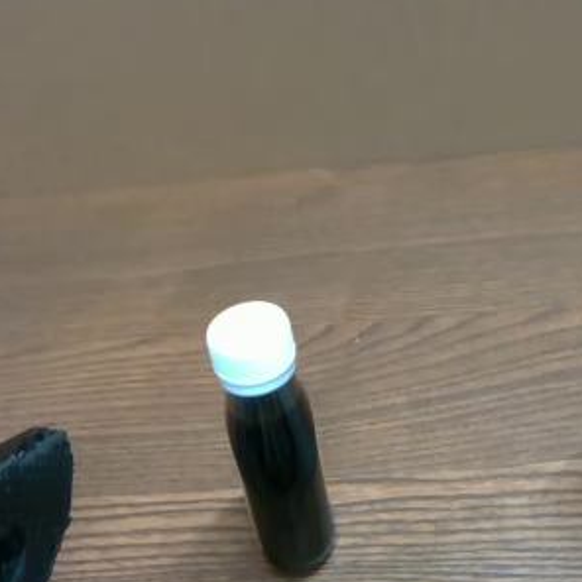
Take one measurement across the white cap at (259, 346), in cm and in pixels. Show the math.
Actual size: about 2.9 cm
Opposite edges: (210, 359), (294, 338)
Apparent size = sqrt((294 - 210)^2 + (359 - 338)^2) = 87 px
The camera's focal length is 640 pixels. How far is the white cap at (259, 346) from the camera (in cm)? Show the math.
Depth = focal length * actual size / apparent size = 640 * 2.9 / 87 = 21.3 cm
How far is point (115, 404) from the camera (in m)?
0.358
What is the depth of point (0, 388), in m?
0.379
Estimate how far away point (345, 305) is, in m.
0.420
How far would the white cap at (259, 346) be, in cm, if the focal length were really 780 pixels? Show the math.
Depth = focal length * actual size / apparent size = 780 * 2.9 / 87 = 26.0 cm
